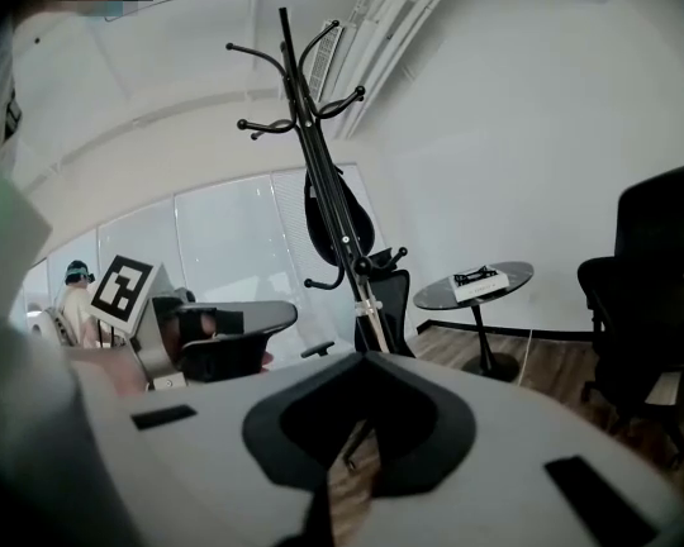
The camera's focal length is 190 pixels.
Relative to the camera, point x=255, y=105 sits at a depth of 1.84 meters.
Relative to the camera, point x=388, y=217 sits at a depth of 2.26 meters.
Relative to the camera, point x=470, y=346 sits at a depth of 1.49 meters.
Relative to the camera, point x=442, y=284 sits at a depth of 1.31 meters.
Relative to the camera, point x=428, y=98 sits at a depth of 1.24 meters.
